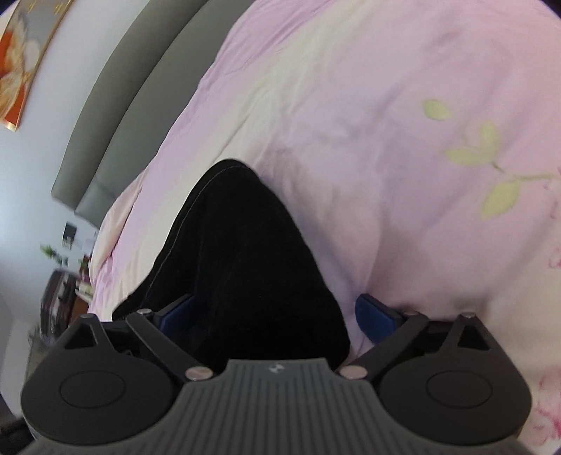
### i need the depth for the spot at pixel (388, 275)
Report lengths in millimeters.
124 millimeters

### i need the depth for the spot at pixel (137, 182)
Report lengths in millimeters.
824 millimeters

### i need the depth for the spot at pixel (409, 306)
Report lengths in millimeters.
109 millimeters

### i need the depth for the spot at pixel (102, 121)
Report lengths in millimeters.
902 millimeters

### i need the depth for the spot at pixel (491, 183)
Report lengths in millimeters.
95 millimeters

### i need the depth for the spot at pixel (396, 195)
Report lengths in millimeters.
134 millimeters

